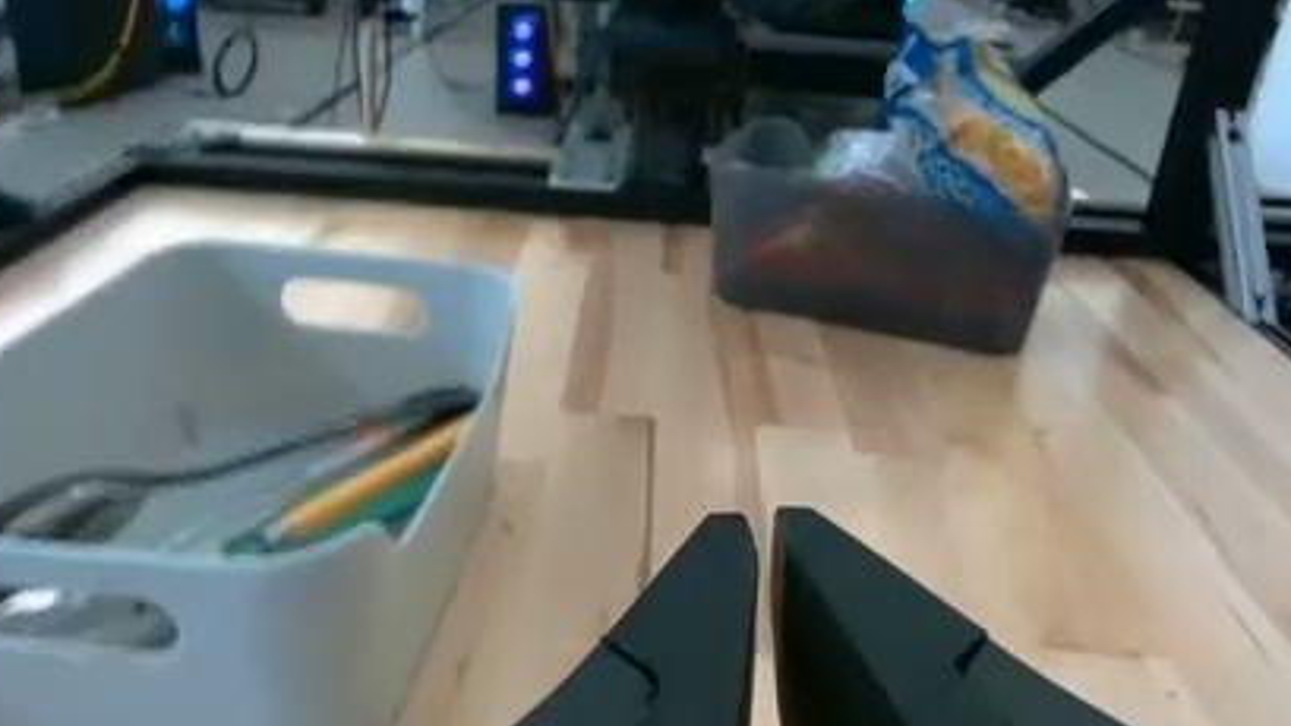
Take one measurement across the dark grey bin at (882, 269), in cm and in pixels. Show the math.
Real size ≈ 18.4 cm
Edge pixels: (711, 195), (1034, 306)
Size in the image = sqrt((1034 - 711)^2 + (306 - 195)^2) = 342 px
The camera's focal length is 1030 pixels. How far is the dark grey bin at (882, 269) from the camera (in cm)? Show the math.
Distance = focal length * real size / size in the image = 1030 * 18.4 / 342 = 55.4 cm
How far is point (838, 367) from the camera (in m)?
0.528
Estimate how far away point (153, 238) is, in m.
0.618
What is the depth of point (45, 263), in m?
0.569
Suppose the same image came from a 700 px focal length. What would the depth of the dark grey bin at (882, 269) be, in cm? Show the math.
Distance = focal length * real size / size in the image = 700 * 18.4 / 342 = 37.7 cm
